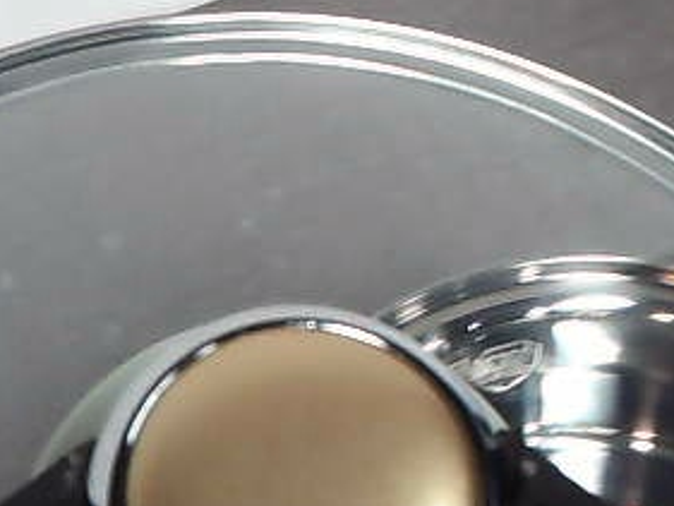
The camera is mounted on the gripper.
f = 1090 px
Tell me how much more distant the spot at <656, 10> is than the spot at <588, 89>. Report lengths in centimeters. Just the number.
53.3
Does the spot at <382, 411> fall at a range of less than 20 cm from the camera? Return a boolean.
True
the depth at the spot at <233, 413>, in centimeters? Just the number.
11.4
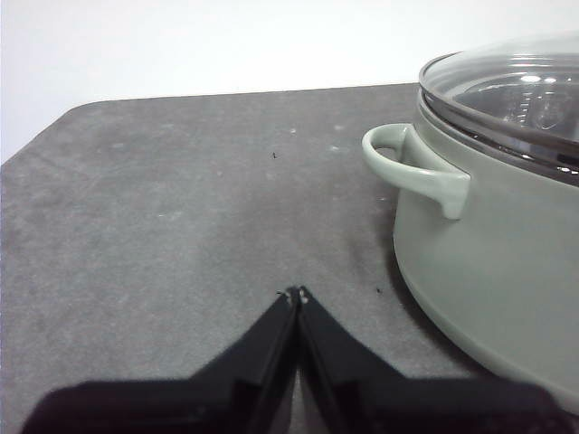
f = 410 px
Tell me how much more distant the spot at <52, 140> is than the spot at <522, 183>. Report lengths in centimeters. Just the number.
40.9
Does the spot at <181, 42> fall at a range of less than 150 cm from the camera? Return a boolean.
True
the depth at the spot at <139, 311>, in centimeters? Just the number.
29.6
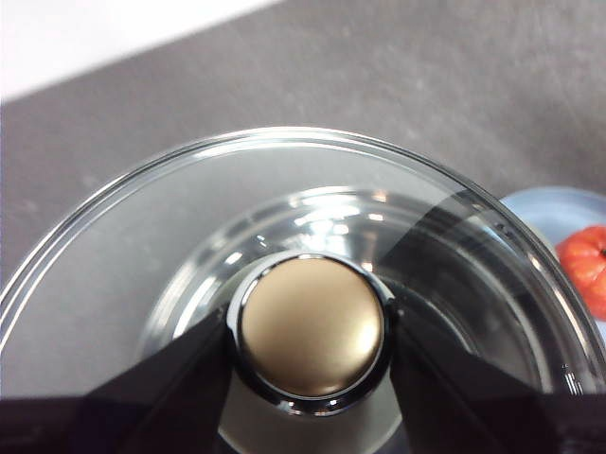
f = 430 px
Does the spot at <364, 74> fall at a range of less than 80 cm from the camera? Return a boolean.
True
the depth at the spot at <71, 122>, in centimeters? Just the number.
55.8
